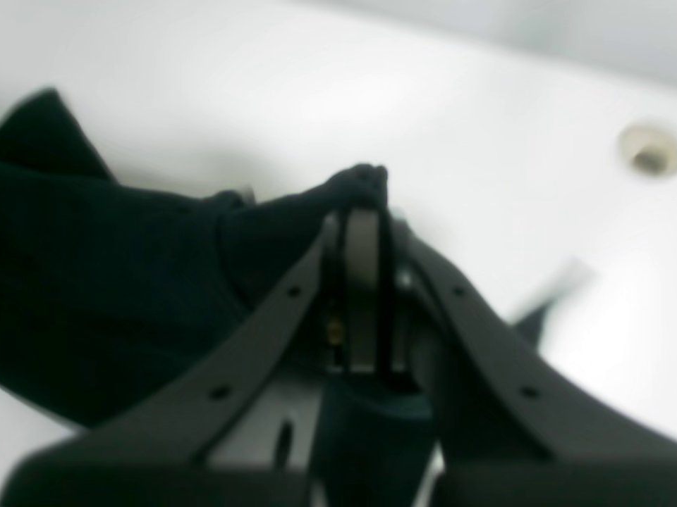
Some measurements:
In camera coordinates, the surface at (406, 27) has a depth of 41.4 cm.
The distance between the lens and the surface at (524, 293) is 31.4 cm.
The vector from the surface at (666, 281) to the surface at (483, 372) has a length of 34.5 cm.
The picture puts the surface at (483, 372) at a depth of 6.0 cm.
